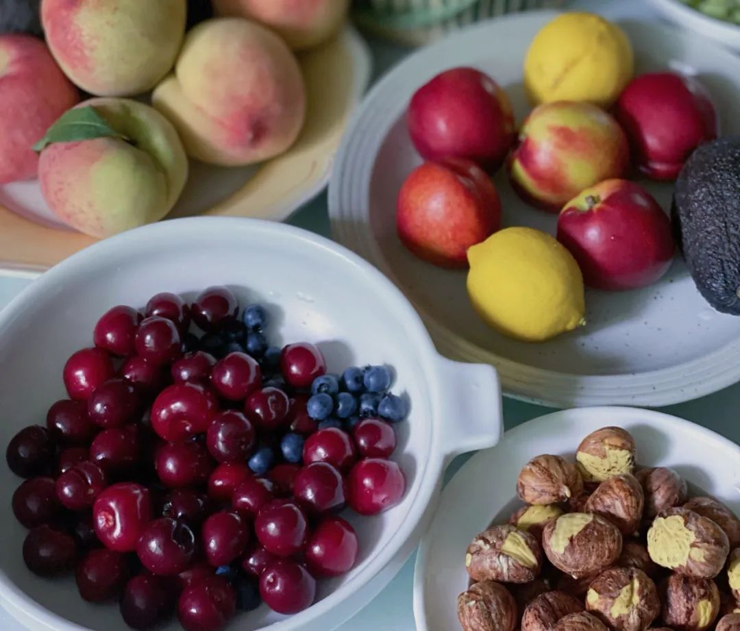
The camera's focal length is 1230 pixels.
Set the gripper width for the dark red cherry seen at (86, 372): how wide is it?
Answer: 2.4 cm.
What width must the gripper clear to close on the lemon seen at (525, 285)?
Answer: 6.0 cm.
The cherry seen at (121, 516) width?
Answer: 2.2 cm.
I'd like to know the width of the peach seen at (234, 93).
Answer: 6.9 cm.
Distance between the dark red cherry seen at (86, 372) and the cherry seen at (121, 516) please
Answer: 7.4 cm.
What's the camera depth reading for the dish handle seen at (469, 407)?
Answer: 48.5 cm.
